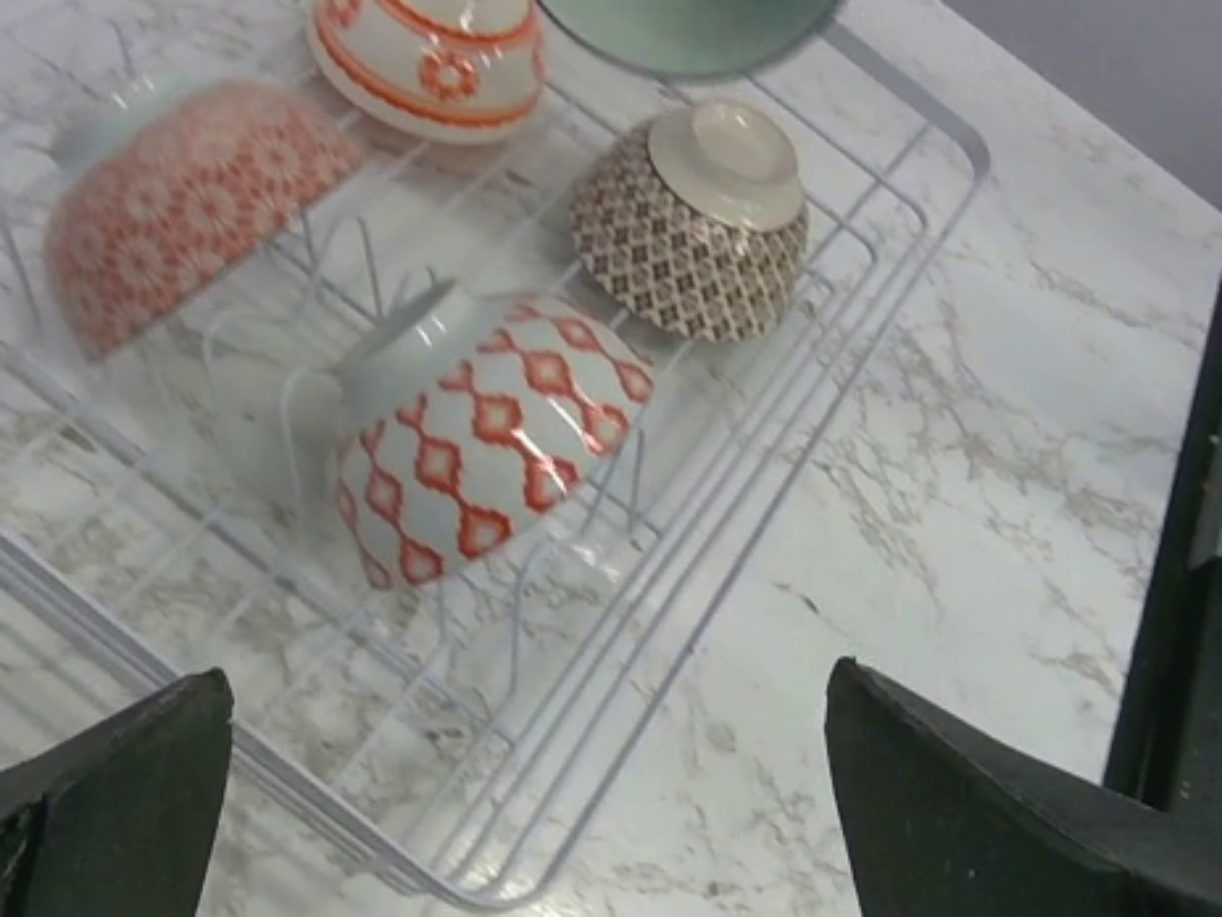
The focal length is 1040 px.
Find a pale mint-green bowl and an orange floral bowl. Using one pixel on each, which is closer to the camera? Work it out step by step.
Pale mint-green bowl: pixel (664, 1), depth ~ 29.6 cm
Orange floral bowl: pixel (425, 27), depth ~ 43.8 cm
Compare the depths: 29.6 < 43.8
Answer: pale mint-green bowl
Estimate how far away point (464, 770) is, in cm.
37.0
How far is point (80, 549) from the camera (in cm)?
35.8
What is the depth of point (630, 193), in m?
0.44
